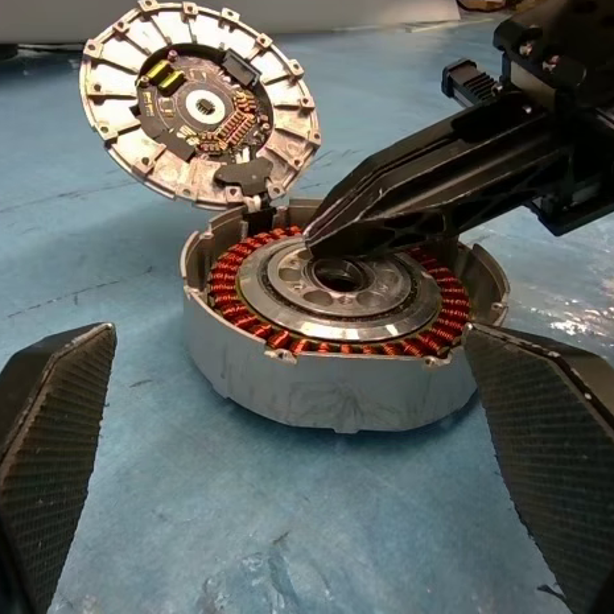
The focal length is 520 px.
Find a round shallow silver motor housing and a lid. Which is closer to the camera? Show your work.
Round shallow silver motor housing: pixel (342, 392), depth ≈ 12.0 cm
Lid: pixel (196, 102), depth ≈ 19.0 cm
Depths: 12.0 < 19.0
Closer: round shallow silver motor housing
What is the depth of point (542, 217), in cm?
15.8
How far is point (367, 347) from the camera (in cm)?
13.0
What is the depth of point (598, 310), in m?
0.189
